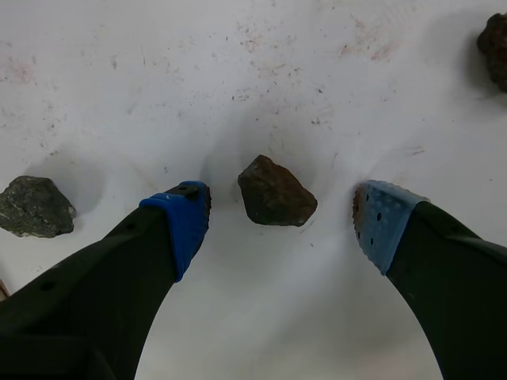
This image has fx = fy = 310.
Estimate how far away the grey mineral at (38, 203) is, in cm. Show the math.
Physical size ≈ 2.1 cm
Edges: (38, 177), (38, 237)
Size in the image = 237 − 177 = 60 px
Distance = focal length × physical size / size in the image = 310 × 2.1 / 60 = 10.8 cm
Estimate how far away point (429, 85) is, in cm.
10.0
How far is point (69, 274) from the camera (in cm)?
6.9
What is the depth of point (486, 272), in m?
0.071
